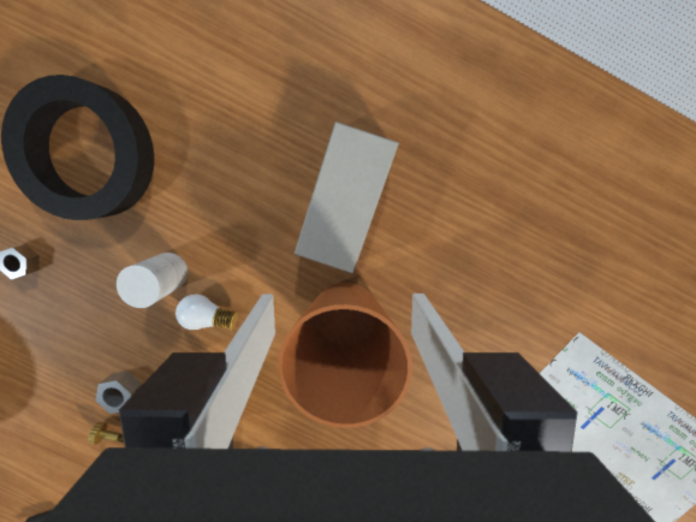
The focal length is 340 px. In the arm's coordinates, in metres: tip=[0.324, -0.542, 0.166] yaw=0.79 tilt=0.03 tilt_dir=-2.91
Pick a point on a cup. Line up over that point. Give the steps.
Cup: at (345, 360)
Spot straight below the gripper: (345, 264)
Offset right in the image: about 0.000 m
Offset up in the image: about -0.088 m
Image right, in the arm's axes = (cos(yaw), sin(yaw)) = (cos(0.79), sin(0.79)) = (0.704, 0.710)
Image up, in the arm's axes = (-sin(yaw), cos(yaw)) = (-0.710, 0.704)
Move = offset right * image right + offset up * image up = 0.000 * (0.704, 0.710) + (-0.088) * (-0.710, 0.704) = (0.062, -0.062) m
Goal = tip + move = (0.324, -0.542) + (0.062, -0.062) = (0.386, -0.604) m
Distance to move = sqrt(0.062^2 + (-0.062)^2) = 0.088 m
Lined up before moving (within 0.02 m)? 0.088 >= 0.02, so no
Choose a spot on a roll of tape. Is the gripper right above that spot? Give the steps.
Roll of tape: at (35, 156)
Spot straight below the gripper: (345, 264)
Offset right in the image: about -0.258 m
Offset up in the image: about 0.086 m
Image right, in the arm's axes = (cos(yaw), sin(yaw)) = (cos(0.79), sin(0.79)) = (0.704, 0.710)
Image up, in the arm's axes = (-sin(yaw), cos(yaw)) = (-0.710, 0.704)
Move = offset right * image right + offset up * image up = -0.258 * (0.704, 0.710) + 0.086 * (-0.710, 0.704) = (-0.243, -0.123) m
Goal = tip + move = (0.324, -0.542) + (-0.243, -0.123) = (0.081, -0.665) m
Distance to move = sqrt((-0.243)^2 + (-0.123)^2) = 0.272 m
Lined up (within 0.02 m)? 0.272 >= 0.02, so no
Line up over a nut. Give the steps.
Nut: at (112, 395)
Spot straight below the gripper: (345, 264)
Offset right in the image: about -0.230 m
Offset up in the image: about -0.140 m
Image right, in the arm's axes = (cos(yaw), sin(yaw)) = (cos(0.79), sin(0.79)) = (0.704, 0.710)
Image up, in the arm's axes = (-sin(yaw), cos(yaw)) = (-0.710, 0.704)
Move = offset right * image right + offset up * image up = -0.230 * (0.704, 0.710) + (-0.140) * (-0.710, 0.704) = (-0.063, -0.262) m
Goal = tip + move = (0.324, -0.542) + (-0.063, -0.262) = (0.261, -0.804) m
Distance to move = sqrt((-0.063)^2 + (-0.262)^2) = 0.269 m
Lined up before moving (within 0.02 m)? 0.269 >= 0.02, so no
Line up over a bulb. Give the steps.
Bulb: at (203, 314)
Spot straight below the gripper: (345, 264)
Offset right in the image: about -0.122 m
Offset up in the image: about -0.048 m
Image right, in the arm's axes = (cos(yaw), sin(yaw)) = (cos(0.79), sin(0.79)) = (0.704, 0.710)
Image up, in the arm's axes = (-sin(yaw), cos(yaw)) = (-0.710, 0.704)
Move = offset right * image right + offset up * image up = -0.122 * (0.704, 0.710) + (-0.048) * (-0.710, 0.704) = (-0.052, -0.120) m
Goal = tip + move = (0.324, -0.542) + (-0.052, -0.120) = (0.272, -0.662) m
Distance to move = sqrt((-0.052)^2 + (-0.120)^2) = 0.131 m
Lined up before moving (within 0.02 m)? 0.131 >= 0.02, so no
